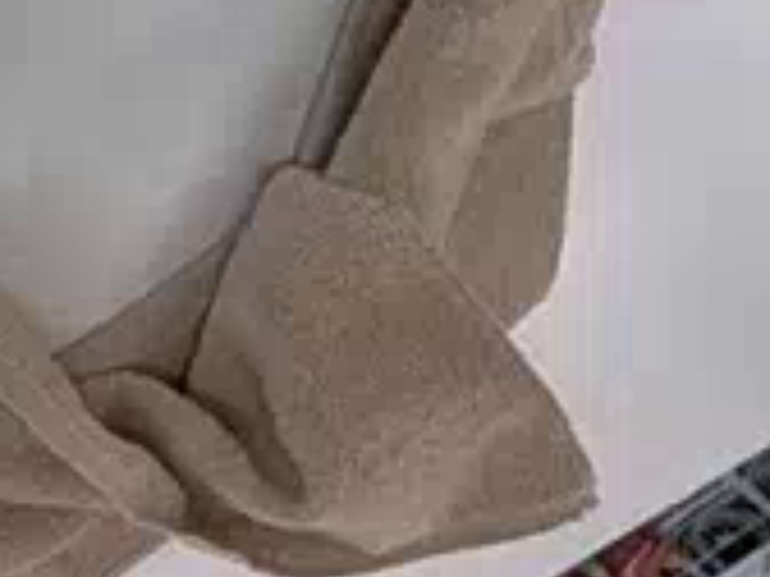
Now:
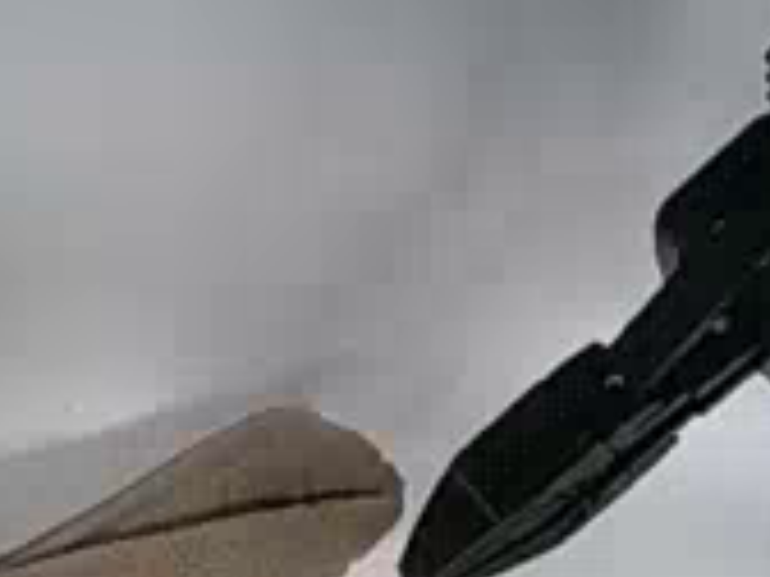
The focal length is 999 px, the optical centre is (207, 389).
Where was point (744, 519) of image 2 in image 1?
out of view
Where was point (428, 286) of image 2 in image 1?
out of view
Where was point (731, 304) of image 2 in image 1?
out of view
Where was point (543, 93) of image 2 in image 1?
out of view
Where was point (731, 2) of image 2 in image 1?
out of view
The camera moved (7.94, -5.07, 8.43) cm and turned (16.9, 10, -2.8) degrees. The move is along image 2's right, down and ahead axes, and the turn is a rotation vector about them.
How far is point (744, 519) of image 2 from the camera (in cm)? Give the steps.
In image 1: out of view, so can't triangulate
Depth by eye ≈ 69.7 cm
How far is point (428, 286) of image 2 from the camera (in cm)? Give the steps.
In image 1: out of view, so can't triangulate
Depth by eye ≈ 36.9 cm
